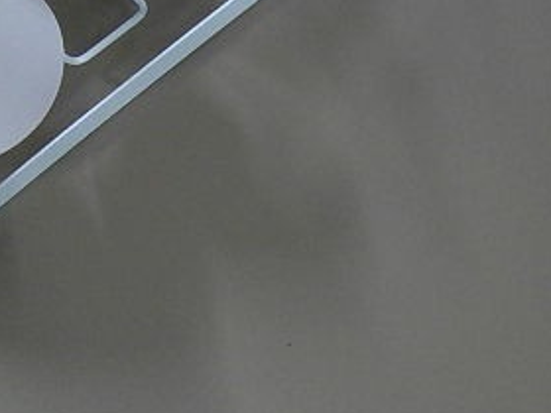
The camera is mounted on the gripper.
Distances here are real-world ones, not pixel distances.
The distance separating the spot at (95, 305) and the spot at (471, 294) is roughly 0.17 m.
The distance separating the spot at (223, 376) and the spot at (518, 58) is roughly 0.19 m.
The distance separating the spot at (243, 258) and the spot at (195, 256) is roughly 0.02 m.
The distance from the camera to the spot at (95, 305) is 0.43 m.
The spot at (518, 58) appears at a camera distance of 0.40 m.
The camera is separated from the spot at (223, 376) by 0.41 m.
